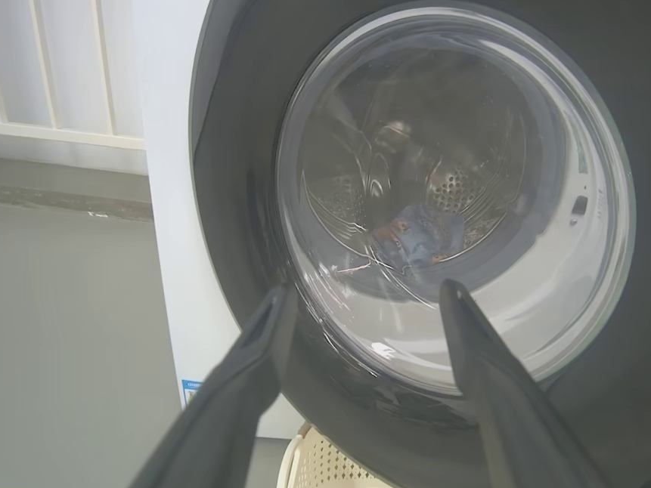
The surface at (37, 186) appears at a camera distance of 128.4cm.
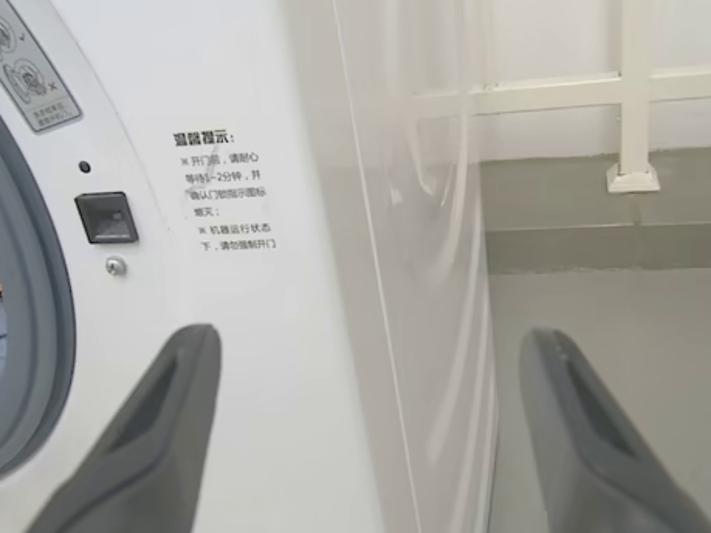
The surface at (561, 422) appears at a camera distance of 8.7cm.
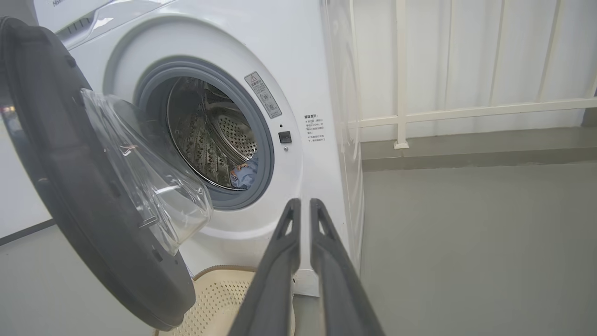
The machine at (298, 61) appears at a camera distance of 33.2cm.
